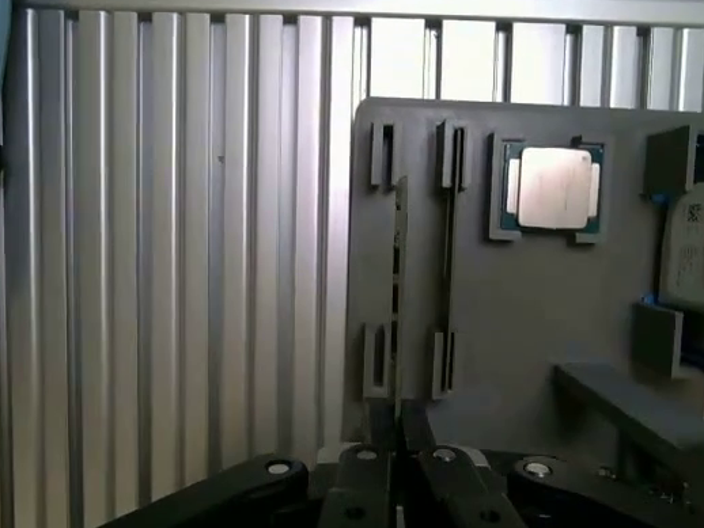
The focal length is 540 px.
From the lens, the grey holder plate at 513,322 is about 29.9 cm away.
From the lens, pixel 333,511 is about 8.6 cm away.
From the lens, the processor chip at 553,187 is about 28.1 cm away.
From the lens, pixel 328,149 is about 29.8 cm away.
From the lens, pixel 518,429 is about 30.3 cm away.
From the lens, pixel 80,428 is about 30.5 cm away.
